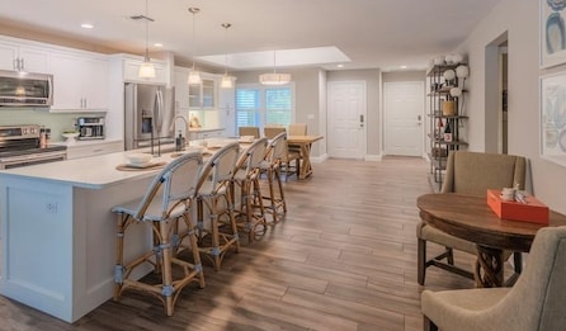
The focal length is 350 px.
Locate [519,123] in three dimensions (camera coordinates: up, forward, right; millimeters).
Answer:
(349, 2950, 1876)

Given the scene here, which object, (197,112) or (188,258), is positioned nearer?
(188,258)

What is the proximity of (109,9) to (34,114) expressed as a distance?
76.9 inches

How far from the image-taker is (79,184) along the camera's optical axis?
6.44 feet

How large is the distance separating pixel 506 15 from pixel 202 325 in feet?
11.9

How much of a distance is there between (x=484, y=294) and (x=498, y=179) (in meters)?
1.38

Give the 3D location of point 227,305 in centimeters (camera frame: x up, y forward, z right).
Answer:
(-93, 242, -38)

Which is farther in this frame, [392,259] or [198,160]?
[392,259]

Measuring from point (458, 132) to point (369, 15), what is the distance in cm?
278

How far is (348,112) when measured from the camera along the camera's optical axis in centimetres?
951

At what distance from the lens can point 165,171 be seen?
6.84ft

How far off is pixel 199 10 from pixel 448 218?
3.03m

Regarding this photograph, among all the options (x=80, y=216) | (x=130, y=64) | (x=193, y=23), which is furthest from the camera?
(x=130, y=64)

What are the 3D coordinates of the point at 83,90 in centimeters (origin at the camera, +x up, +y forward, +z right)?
(106, 466, -284)

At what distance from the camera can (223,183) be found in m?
2.96

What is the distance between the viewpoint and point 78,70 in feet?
14.9

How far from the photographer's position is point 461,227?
1889 millimetres

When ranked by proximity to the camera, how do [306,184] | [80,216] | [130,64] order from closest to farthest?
[80,216]
[130,64]
[306,184]

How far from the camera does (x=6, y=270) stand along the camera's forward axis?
2.36m

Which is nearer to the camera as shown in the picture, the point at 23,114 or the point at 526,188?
the point at 526,188

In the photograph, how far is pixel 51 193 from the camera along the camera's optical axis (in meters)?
2.11

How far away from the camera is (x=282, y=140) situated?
15.6ft

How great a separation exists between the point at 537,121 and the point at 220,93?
6.52 metres
